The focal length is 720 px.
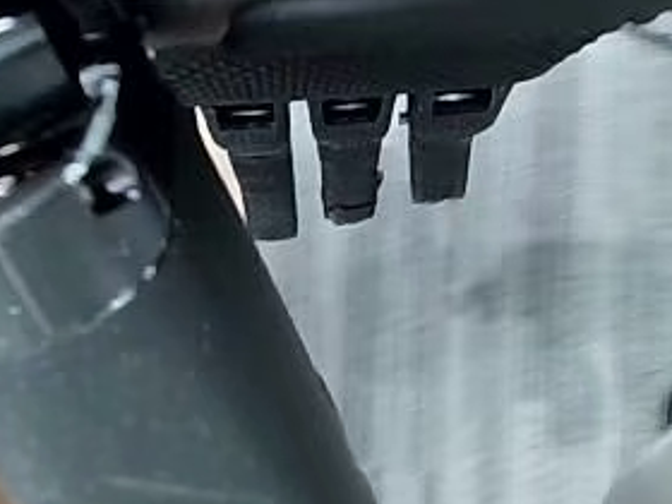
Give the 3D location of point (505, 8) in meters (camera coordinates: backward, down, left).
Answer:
(-0.062, -0.020, -0.013)

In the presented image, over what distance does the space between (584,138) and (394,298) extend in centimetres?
20.5

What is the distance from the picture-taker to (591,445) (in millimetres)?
578

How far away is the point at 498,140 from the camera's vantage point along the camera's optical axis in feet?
2.108

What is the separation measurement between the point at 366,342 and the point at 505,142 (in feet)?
0.698

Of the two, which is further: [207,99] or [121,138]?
[207,99]

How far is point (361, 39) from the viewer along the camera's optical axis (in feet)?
0.213

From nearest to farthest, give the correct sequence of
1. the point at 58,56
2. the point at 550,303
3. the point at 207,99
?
the point at 58,56, the point at 207,99, the point at 550,303

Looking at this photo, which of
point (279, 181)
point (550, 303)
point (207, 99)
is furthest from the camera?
point (550, 303)

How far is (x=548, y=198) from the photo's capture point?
61.7 cm

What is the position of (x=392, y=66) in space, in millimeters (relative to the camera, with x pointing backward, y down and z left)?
(-71, -18, -5)

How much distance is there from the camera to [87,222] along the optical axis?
0.174 feet

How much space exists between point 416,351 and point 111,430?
603 mm

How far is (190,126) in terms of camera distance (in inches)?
2.58

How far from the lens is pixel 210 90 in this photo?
0.243ft

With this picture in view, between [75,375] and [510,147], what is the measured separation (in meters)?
0.612

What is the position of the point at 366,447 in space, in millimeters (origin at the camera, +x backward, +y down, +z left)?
(-661, 178, -26)

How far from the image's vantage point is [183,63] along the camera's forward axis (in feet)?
0.220

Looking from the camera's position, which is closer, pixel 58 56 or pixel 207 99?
pixel 58 56

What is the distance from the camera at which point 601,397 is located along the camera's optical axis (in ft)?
1.901

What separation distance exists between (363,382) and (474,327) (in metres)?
0.114

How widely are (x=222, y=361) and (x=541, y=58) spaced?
0.042 metres

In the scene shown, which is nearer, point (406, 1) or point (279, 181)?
point (406, 1)
